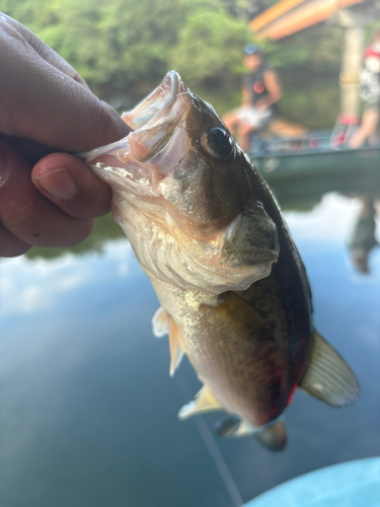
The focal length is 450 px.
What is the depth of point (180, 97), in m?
0.570
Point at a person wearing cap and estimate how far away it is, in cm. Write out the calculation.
Location: (254, 97)
Edge pixels: (243, 149), (261, 53)
Size in pixels = sqrt((261 - 243)**2 + (149 - 53)**2) = 98 px
Real size ~ 95.0 cm
Distance = focal length * real size / size in pixels = 450 * 95.0 / 98 = 436.2 cm
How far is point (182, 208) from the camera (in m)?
0.598
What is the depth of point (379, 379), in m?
1.480
